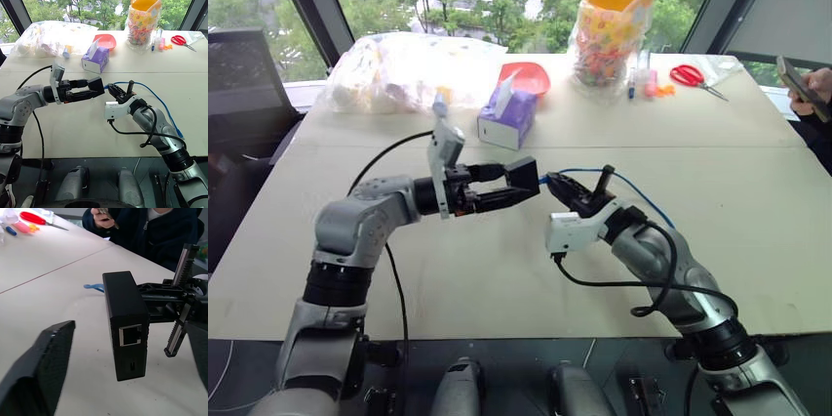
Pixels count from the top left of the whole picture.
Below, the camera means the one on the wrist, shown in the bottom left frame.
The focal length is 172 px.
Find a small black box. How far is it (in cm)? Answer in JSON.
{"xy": [125, 307], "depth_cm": 10.3}
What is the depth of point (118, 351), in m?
0.111
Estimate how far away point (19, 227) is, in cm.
48.2
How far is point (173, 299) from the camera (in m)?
0.145
